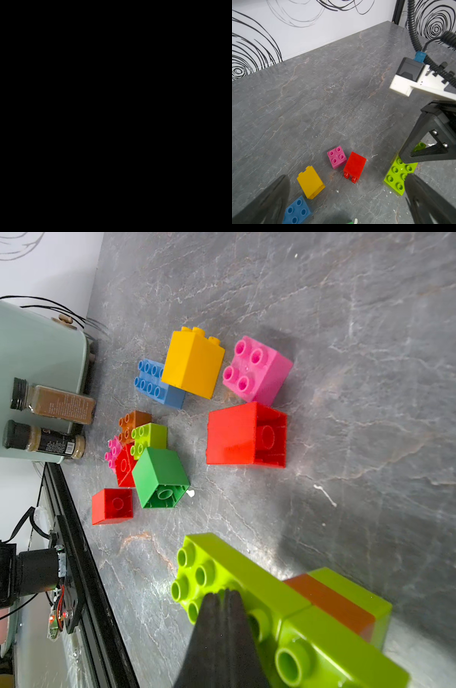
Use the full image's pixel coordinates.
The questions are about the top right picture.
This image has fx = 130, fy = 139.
Check whether the width of the pink brick located at (336, 157) is under 10 mm. (yes/no)
Answer:
No
Kindly provide the distance between the red brick located at (355, 166) and the pink brick located at (336, 157).
Answer:
~44 mm
For this image, determine the depth of the yellow brick located at (310, 182).
Answer:
~222 mm
